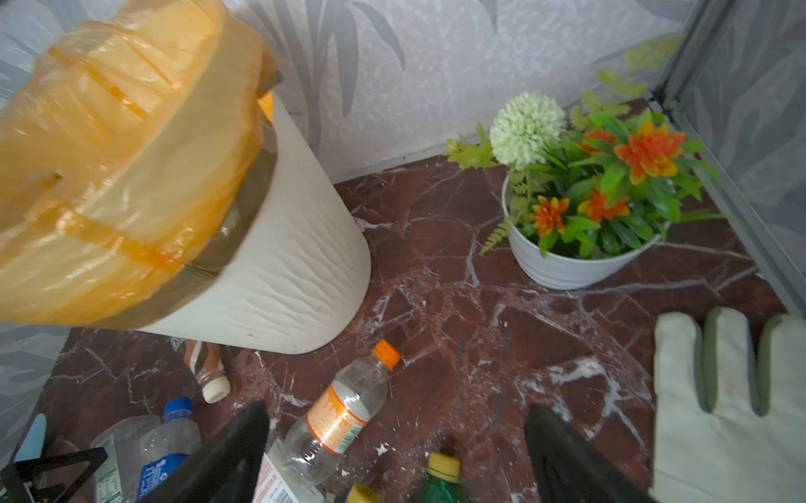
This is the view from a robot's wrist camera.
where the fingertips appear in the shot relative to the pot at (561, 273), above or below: below
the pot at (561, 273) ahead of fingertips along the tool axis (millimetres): 159
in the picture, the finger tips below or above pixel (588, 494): above
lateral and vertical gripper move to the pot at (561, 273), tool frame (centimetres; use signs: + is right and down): +15.6, +4.3
